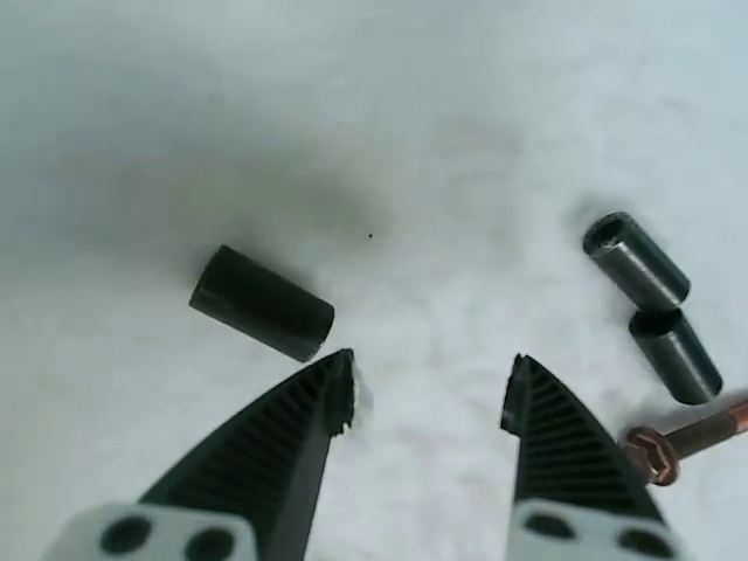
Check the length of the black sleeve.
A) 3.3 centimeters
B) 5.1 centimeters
A
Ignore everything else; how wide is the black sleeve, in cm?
1.7 centimeters.
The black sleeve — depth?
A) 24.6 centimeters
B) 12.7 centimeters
B
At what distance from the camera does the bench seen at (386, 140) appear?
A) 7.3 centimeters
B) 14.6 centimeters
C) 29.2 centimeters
B
